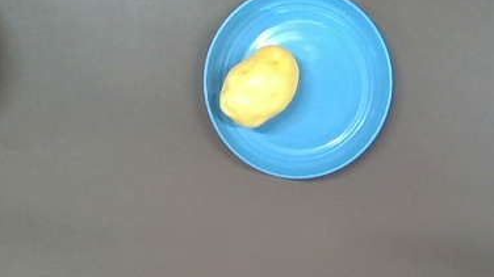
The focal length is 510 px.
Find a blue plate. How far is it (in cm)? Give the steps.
Location: (334, 117)
Edges: (230, 14), (365, 149)
Apparent span = sqrt((365 - 230)^2 + (149 - 14)^2) = 191 px
True span: about 19.9 cm
Distance from the camera = focal length * true span / apparent span = 510 * 19.9 / 191 = 53.1 cm
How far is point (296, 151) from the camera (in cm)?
56.2
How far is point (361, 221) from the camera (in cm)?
58.8
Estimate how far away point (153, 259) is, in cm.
60.7
